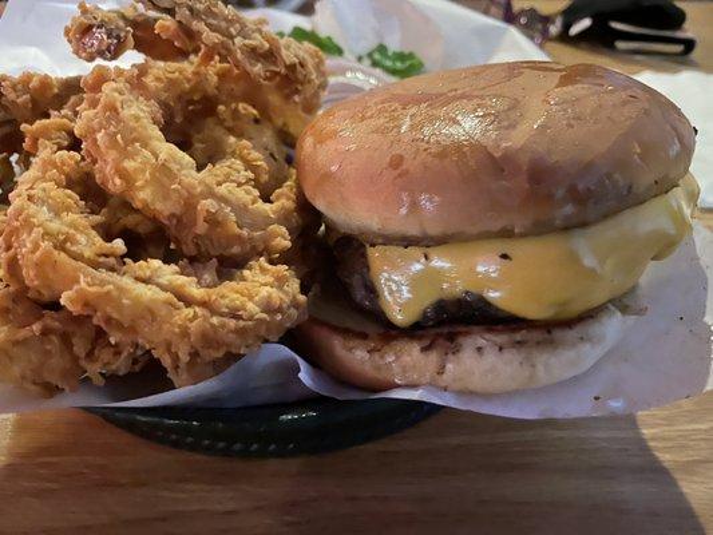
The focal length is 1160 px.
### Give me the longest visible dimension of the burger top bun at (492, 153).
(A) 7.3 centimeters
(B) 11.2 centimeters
(B)

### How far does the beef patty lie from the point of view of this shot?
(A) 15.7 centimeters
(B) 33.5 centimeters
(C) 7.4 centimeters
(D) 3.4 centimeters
(B)

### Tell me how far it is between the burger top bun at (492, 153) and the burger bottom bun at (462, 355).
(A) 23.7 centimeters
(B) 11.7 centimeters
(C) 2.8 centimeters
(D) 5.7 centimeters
(D)

